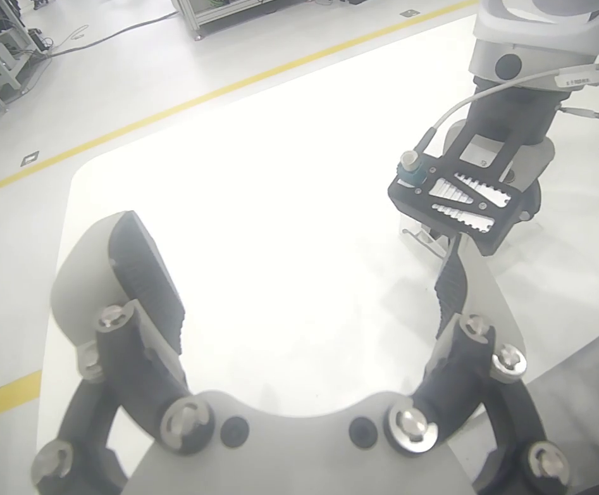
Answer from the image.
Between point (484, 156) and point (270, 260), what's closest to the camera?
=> point (484, 156)
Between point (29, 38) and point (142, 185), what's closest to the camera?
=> point (142, 185)
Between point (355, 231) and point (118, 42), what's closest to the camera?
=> point (355, 231)
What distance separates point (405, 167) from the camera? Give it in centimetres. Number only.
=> 18.6
